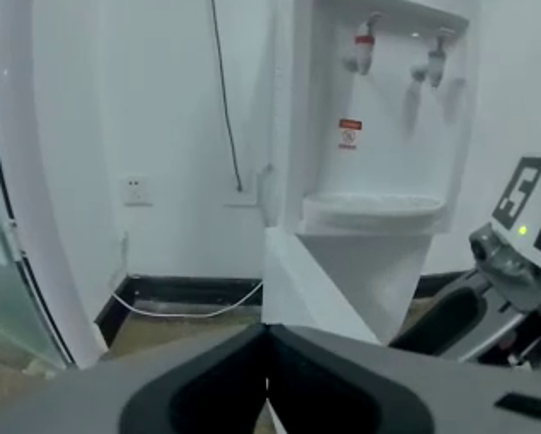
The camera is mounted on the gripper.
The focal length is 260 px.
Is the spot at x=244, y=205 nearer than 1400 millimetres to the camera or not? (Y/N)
Y.
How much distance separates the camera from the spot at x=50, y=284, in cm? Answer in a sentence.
Measured from the camera, the spot at x=50, y=284 is 41.1 centimetres away.
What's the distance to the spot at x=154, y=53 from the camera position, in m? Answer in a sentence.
The range from the camera to the spot at x=154, y=53 is 0.490 metres.
